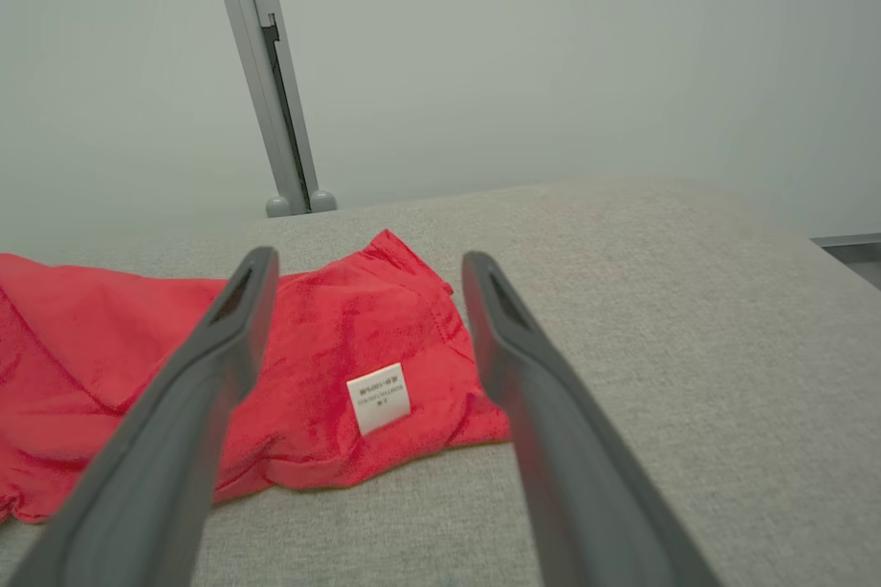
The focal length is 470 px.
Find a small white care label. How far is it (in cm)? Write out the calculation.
Position in the image: (375, 389)
Endpoints: (354, 408), (406, 389)
Span in pixels = sqrt((406 - 354)**2 + (408 - 389)**2) = 55 px
True span ~ 2.5 cm
Depth = focal length * true span / span in pixels = 470 * 2.5 / 55 = 21.4 cm
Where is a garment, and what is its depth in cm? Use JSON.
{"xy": [14, 346], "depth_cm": 28.2}
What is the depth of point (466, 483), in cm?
20.4
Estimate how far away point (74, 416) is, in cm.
23.1
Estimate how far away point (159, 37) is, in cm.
61.5
